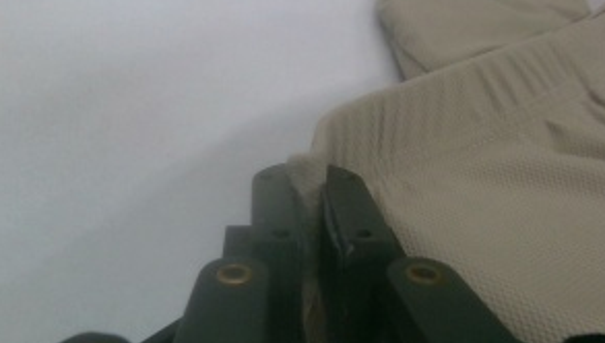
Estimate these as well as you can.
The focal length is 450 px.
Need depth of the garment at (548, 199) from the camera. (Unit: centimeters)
16.3cm

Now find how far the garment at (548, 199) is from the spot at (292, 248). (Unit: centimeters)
12.1cm

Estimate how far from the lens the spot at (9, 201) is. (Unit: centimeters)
12.1cm

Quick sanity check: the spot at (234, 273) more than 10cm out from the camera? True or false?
false

